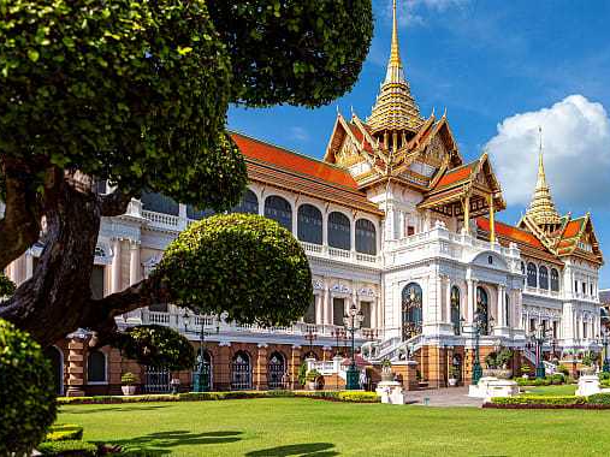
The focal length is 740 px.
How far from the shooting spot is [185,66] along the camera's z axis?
485cm

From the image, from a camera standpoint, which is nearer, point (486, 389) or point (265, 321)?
point (265, 321)

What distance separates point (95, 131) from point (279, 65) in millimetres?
2674

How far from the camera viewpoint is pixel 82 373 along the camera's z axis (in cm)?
2899

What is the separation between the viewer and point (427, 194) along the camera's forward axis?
4512 centimetres

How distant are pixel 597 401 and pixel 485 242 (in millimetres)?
23044

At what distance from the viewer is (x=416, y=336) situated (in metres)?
38.6

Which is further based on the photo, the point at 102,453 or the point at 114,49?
the point at 102,453

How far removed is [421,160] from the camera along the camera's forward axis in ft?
149

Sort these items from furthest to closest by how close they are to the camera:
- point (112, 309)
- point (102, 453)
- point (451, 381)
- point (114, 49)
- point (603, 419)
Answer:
point (451, 381) > point (603, 419) > point (102, 453) > point (112, 309) > point (114, 49)

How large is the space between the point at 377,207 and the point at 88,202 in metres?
36.6

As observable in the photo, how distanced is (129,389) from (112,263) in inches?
211

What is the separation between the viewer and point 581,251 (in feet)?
202

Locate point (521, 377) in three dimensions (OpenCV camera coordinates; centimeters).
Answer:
(1260, 867, 4211)

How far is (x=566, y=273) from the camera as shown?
196 feet

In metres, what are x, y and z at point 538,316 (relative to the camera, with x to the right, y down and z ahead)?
(17.88, 6.79, 55.32)

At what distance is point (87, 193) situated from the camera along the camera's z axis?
717cm

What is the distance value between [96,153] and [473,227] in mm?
44377

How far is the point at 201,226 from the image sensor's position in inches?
316

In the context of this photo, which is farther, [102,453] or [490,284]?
[490,284]

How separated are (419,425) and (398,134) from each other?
33.0m

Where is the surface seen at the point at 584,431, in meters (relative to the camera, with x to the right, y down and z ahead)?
(5.61, 4.09, 14.42)

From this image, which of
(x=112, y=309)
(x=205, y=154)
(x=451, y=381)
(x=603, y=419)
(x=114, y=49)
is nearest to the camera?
(x=114, y=49)
